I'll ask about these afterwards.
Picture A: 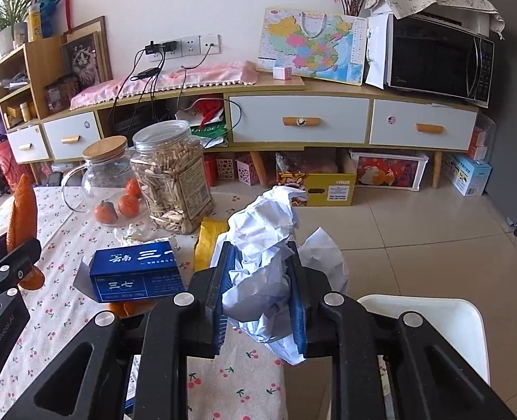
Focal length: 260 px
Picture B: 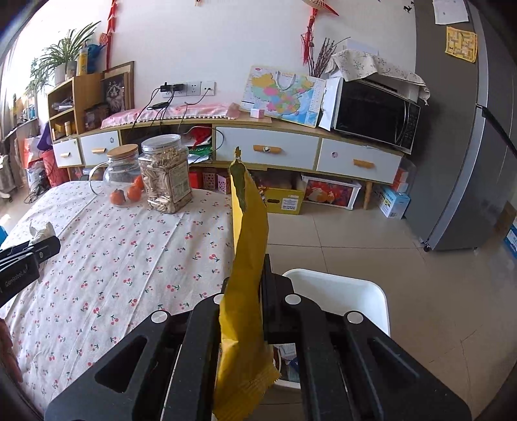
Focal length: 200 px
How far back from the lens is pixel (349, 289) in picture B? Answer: 14.1 inches, roughly.
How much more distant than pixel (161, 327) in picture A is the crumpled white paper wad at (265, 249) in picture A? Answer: Estimated 1.4 inches.
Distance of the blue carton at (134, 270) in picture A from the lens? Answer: Estimated at 10.4 inches.
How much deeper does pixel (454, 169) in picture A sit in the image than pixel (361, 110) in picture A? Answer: 7.1 inches more distance.
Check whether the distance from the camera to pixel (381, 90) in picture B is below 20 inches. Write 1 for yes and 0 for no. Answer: 0
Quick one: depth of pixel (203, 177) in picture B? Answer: It's roughly 43.4 inches from the lens.
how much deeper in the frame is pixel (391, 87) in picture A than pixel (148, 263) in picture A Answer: I'd say 15.9 inches.
